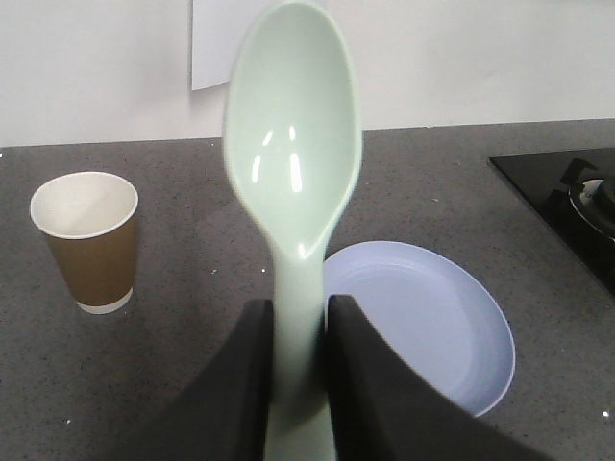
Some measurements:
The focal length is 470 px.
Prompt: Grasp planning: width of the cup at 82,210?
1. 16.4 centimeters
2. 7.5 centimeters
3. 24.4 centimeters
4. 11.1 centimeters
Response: 2.

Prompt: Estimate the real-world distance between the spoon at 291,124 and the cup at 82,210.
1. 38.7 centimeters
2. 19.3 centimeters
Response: 1.

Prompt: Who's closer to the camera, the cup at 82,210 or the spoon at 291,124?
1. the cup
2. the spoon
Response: 2.

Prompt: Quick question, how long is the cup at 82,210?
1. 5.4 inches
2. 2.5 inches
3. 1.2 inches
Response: 1.

